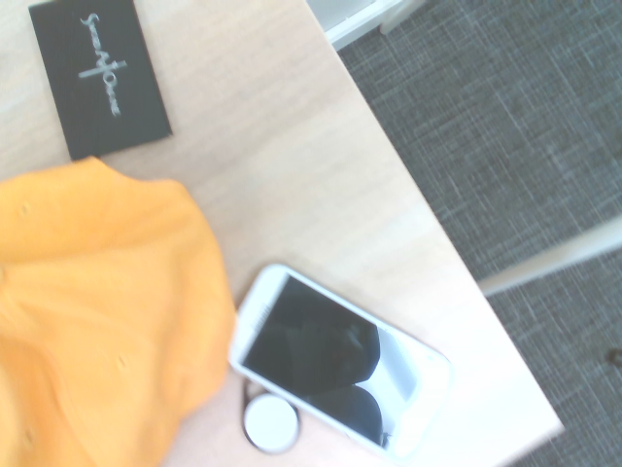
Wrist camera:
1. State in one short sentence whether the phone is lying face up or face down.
The phone is lying face up.
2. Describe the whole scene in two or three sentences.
A yellow-orange cap, a white smartphone, a small round white object and a black card with pale lettering are on a light wood-look table. Dark grey flooring is visible beyond the table's edge.
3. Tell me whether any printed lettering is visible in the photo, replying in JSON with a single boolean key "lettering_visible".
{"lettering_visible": true}
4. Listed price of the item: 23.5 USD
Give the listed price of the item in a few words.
23.5 USD
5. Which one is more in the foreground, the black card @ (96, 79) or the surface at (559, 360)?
It's the black card @ (96, 79).
